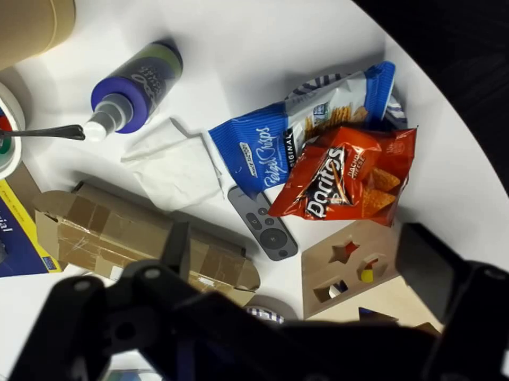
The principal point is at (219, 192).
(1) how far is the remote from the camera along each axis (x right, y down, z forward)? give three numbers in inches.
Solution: (2.9, 2.4, 21.7)
